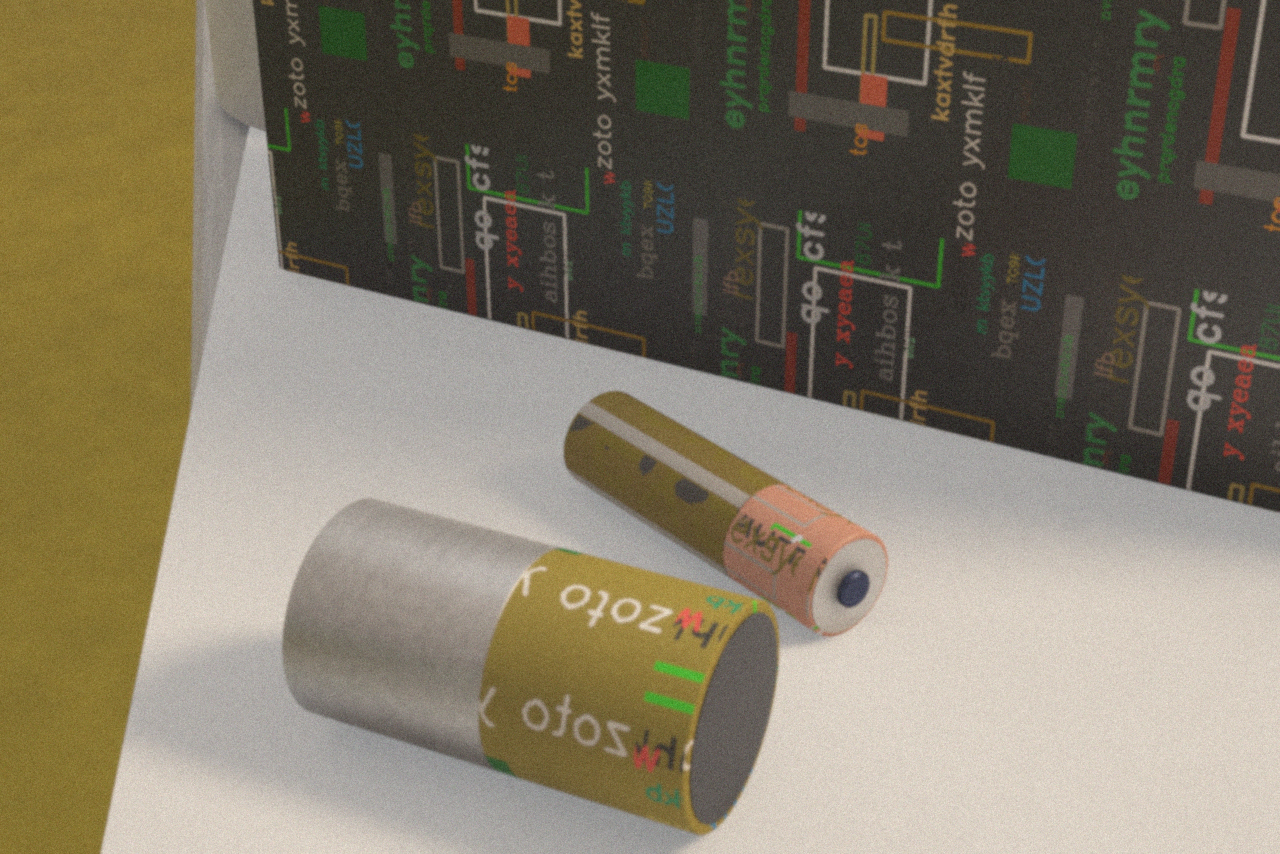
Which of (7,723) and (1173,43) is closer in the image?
(1173,43)

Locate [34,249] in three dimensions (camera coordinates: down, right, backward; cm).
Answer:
(-19.1, -65.2, -208.0)

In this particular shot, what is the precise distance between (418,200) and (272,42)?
0.036 m

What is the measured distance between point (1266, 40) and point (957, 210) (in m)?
0.049

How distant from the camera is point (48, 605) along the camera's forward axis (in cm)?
147.9

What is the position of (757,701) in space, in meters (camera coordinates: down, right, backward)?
(0.030, 0.013, -0.213)

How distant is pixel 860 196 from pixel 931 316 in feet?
0.067

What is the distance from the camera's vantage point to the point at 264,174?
15.14 inches

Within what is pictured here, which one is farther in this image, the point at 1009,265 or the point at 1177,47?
the point at 1009,265

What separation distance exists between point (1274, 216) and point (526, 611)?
0.378 feet

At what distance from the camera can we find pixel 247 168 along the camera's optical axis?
387 mm

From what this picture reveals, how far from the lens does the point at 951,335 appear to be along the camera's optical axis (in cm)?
28.2

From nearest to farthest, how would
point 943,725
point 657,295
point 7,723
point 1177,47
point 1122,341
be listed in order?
point 943,725
point 1177,47
point 1122,341
point 657,295
point 7,723

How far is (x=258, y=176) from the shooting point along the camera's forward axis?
1.258 ft

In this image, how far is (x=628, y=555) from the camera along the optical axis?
0.854 feet

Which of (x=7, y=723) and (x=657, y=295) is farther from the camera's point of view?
(x=7, y=723)

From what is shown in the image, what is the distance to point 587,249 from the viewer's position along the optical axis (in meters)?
0.308

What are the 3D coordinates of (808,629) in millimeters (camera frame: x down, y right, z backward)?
(26, 21, -245)

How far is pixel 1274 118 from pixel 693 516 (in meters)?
0.090

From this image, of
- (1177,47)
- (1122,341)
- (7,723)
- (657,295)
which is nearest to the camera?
(1177,47)

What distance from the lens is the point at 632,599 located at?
0.671 ft

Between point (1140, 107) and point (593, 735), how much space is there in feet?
0.378

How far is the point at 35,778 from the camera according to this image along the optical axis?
51.05 inches
